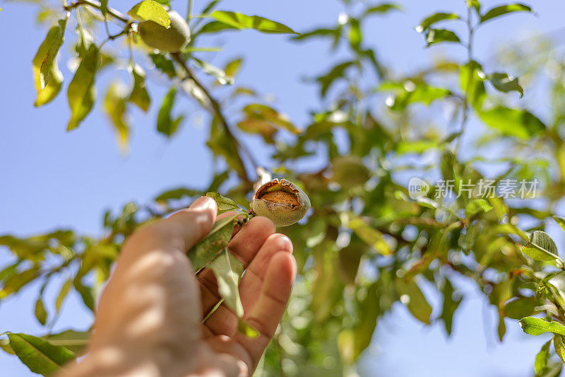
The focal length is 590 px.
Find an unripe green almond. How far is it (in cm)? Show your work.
Position in the image: (280, 202)
Endpoints: (253, 197), (309, 207)
Size in pixels = sqrt((309 - 253)^2 + (207 - 197)^2) = 57 px
Real size ≈ 3.6 cm
Depth = focal length * real size / size in pixels = 590 * 3.6 / 57 = 37.3 cm
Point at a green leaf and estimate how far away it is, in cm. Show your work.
Position in the image: (251, 22)
Endpoints: (210, 14), (297, 33)
Size in pixels = sqrt((297 - 210)^2 + (33 - 14)^2) = 89 px
Real size ≈ 6.0 cm
Depth = focal length * real size / size in pixels = 590 * 6.0 / 89 = 39.8 cm
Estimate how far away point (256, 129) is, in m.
0.569
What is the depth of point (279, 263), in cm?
32.4
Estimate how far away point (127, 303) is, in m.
0.269
